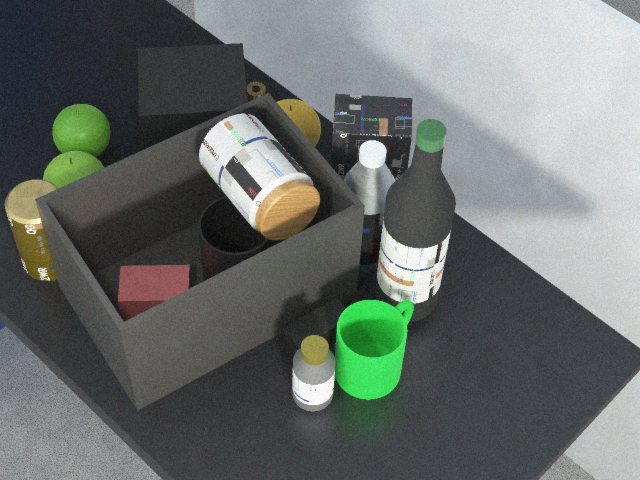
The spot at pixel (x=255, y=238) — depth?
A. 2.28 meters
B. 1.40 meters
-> B.
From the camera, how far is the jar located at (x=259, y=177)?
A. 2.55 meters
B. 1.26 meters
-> B.
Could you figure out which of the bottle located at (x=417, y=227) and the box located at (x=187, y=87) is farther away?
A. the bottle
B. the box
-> B.
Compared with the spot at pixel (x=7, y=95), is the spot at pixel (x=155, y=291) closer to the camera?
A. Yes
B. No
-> A.
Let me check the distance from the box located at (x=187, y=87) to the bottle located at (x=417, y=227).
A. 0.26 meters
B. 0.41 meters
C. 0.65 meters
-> B.
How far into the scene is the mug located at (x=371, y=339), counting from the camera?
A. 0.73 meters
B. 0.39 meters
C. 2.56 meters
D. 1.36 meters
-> D.
